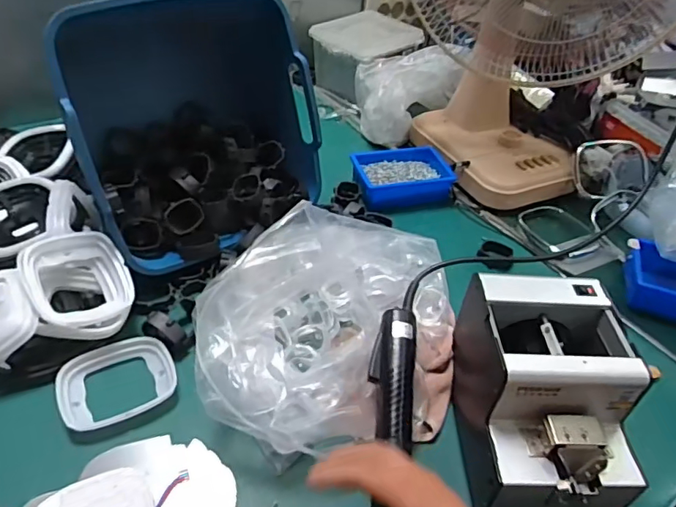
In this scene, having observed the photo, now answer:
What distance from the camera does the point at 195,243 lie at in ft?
2.124

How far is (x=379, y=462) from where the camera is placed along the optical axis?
372 mm

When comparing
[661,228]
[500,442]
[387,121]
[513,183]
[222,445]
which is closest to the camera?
[500,442]

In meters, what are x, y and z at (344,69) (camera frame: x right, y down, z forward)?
(0.014, -0.369, 1.047)

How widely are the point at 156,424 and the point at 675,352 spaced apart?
59.7 cm

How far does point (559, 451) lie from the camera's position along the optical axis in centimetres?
41.2

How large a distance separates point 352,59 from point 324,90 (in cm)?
10.8

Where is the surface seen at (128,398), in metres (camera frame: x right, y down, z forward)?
(-0.211, 0.146, 0.534)

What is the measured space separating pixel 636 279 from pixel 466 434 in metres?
0.329

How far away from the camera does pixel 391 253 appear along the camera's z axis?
0.599 meters

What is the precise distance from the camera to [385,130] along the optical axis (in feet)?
3.030

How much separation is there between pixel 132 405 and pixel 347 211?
14.40 inches

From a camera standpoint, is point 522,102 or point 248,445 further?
point 522,102

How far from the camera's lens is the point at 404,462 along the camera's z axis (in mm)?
375

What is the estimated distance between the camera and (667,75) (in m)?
1.056

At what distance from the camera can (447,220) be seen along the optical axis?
0.806 m

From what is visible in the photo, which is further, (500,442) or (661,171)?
(661,171)

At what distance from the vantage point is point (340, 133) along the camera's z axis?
995 millimetres

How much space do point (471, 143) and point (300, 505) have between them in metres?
0.639

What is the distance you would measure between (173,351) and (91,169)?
8.16 inches

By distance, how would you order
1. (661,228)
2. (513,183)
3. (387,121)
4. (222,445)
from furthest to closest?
(387,121), (513,183), (661,228), (222,445)

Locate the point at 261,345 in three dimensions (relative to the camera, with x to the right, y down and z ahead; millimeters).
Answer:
(-74, 90, 511)
